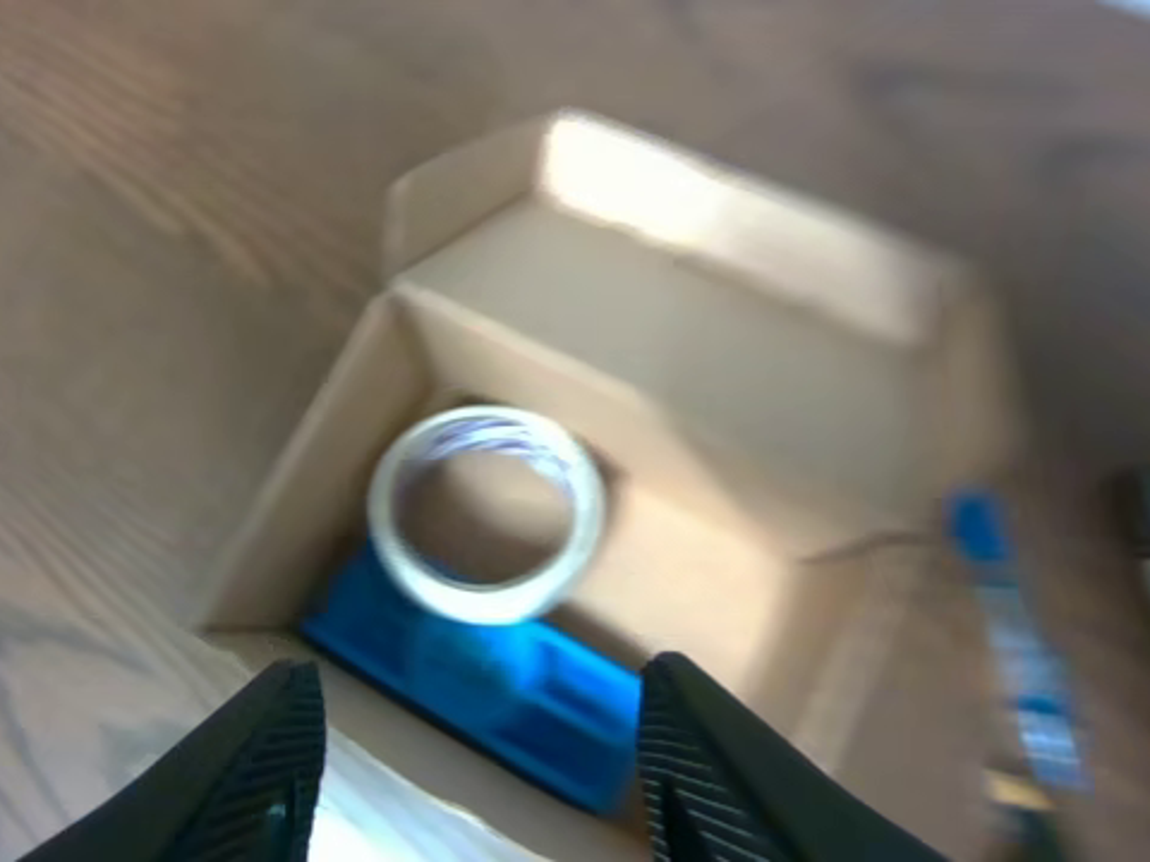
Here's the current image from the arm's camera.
Prompt: Does the tape roll surpass 2 inches in width? True or false?
Response: true

Prompt: From where this photo was taken, how far away is the blue plastic block at (506, 683)?
Response: approximately 12.2 inches

